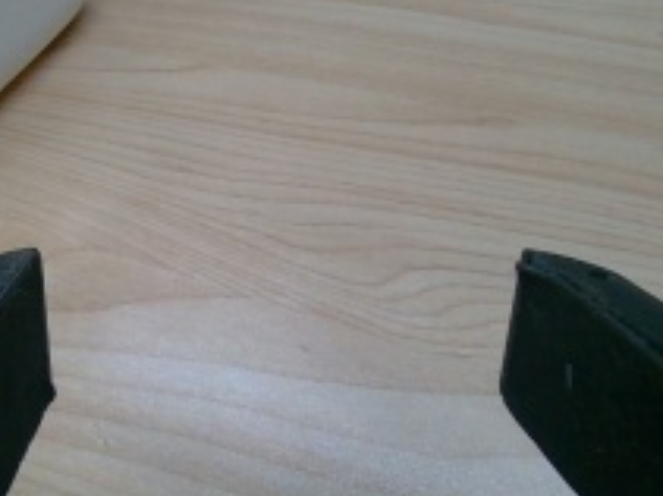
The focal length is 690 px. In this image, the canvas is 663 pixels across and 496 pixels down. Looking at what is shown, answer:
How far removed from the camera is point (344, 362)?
0.589 ft

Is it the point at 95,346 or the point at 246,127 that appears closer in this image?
the point at 95,346

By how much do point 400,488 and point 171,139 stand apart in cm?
14.2

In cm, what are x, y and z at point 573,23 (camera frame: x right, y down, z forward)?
(8.8, -8.4, 27.5)

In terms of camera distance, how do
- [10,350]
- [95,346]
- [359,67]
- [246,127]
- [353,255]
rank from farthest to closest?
[359,67]
[246,127]
[353,255]
[95,346]
[10,350]

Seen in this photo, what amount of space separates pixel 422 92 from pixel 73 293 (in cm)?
13.9

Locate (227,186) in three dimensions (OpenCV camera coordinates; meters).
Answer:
(-0.034, -0.020, 0.221)

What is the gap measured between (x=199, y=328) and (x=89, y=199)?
0.07m

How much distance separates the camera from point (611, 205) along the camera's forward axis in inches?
8.42

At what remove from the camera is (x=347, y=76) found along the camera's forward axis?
10.14 inches

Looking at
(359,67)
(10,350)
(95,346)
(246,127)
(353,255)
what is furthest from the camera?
(359,67)

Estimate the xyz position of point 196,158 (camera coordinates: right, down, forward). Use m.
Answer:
(-0.047, -0.031, 0.231)

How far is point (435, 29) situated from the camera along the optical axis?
0.28 meters

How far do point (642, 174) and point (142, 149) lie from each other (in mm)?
159

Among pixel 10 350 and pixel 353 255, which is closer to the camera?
pixel 10 350

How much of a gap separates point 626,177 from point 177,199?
137 millimetres

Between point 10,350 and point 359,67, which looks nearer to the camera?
point 10,350

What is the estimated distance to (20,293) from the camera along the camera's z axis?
84 millimetres

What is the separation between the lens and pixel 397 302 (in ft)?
0.63

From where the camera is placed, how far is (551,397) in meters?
0.09

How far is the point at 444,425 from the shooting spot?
168 mm

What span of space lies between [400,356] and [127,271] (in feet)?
0.27

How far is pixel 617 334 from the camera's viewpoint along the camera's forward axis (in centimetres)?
8.3
